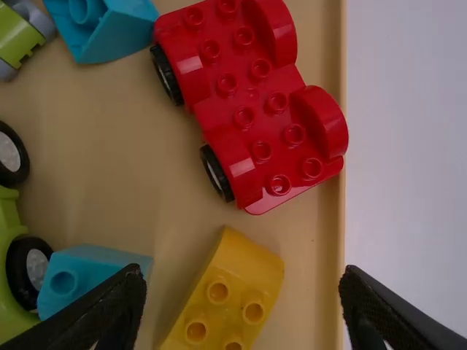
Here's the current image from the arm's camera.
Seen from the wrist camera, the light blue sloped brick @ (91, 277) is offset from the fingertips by five centimetres to the left.
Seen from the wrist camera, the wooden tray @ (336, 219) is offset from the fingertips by five centimetres to the right.
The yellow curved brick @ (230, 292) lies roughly two centimetres from the fingertips.
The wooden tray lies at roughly fourteen centimetres from the camera.
